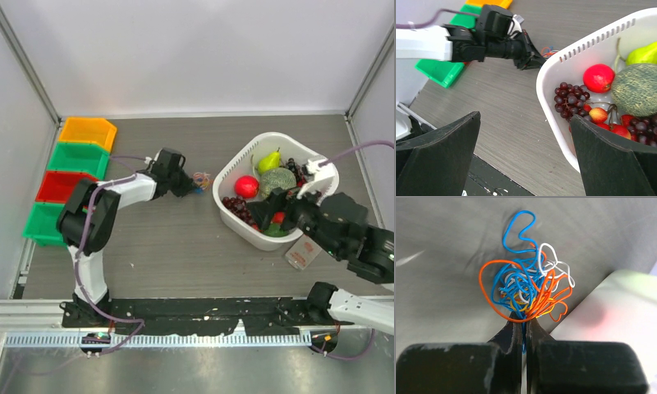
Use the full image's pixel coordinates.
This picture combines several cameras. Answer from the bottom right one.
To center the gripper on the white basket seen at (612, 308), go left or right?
I'd say right.
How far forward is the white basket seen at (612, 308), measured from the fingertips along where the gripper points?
Still 5.4 centimetres.
